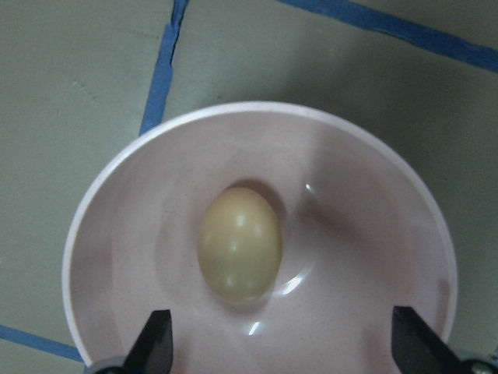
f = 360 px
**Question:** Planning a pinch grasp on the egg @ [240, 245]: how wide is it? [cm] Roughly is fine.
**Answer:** 4 centimetres

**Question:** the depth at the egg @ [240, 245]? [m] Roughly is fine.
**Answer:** 0.17 metres

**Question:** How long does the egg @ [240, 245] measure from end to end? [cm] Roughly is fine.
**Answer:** 6 centimetres

